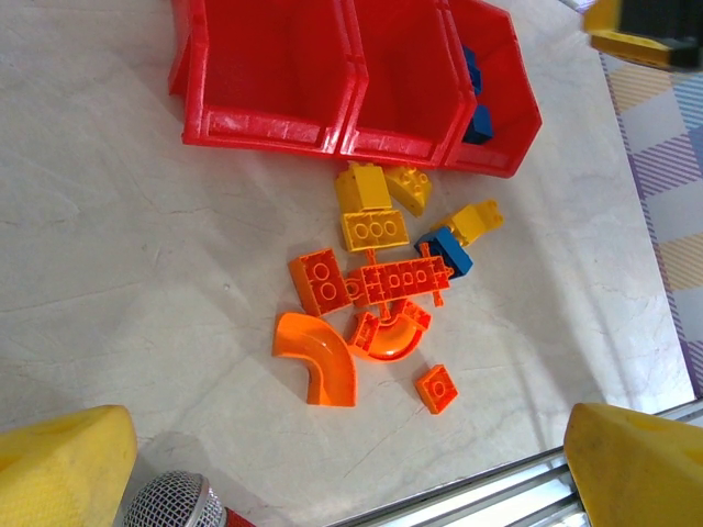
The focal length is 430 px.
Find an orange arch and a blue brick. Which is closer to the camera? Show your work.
Orange arch: pixel (320, 356), depth ≈ 32.2 cm
Blue brick: pixel (445, 250), depth ≈ 40.0 cm
Compare the depths: 32.2 < 40.0
Closer: orange arch
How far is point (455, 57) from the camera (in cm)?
39.9
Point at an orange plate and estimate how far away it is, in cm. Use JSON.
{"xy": [401, 280], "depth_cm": 37.2}
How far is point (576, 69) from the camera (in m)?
0.734
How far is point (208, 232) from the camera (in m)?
0.314
